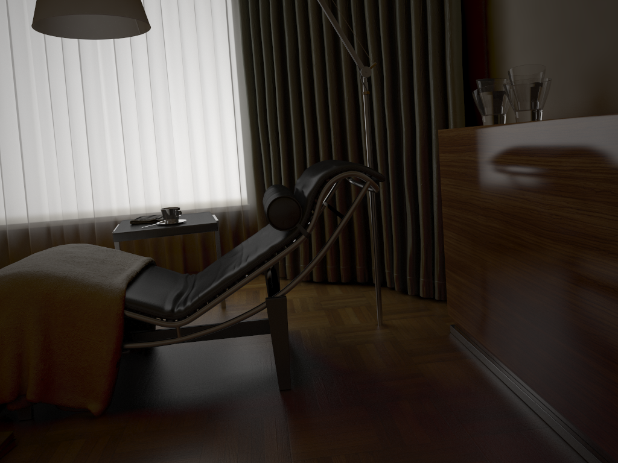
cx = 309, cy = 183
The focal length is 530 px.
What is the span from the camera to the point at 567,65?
2.06 m

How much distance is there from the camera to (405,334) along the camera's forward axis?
2.37 meters

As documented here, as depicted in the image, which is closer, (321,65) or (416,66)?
(416,66)

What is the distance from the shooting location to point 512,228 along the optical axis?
168cm

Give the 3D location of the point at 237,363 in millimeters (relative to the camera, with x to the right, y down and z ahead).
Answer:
(-293, 741, 2187)

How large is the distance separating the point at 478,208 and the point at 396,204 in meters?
1.03

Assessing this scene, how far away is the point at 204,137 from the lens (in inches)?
144

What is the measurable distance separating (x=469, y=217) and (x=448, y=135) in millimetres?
359

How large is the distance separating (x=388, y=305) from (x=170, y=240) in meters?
1.64

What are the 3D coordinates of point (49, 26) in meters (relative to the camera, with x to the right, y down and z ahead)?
(-1.09, -0.66, 2.23)

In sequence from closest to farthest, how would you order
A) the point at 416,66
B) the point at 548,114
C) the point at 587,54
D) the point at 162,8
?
the point at 587,54
the point at 548,114
the point at 416,66
the point at 162,8

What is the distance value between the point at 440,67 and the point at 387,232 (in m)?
0.96

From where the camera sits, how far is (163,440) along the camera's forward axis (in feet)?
5.39

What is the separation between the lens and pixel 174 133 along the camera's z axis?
3648mm

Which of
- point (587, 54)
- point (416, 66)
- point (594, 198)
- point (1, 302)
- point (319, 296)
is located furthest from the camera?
point (319, 296)

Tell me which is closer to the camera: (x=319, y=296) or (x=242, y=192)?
(x=319, y=296)

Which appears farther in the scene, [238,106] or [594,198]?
[238,106]

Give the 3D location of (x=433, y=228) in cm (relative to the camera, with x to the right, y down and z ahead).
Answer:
(66, 24, 282)

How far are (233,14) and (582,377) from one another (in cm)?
304

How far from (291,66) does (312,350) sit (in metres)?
1.75

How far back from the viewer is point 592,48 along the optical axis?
6.26ft

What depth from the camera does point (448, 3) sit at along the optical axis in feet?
8.63

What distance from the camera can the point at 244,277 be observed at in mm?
1922
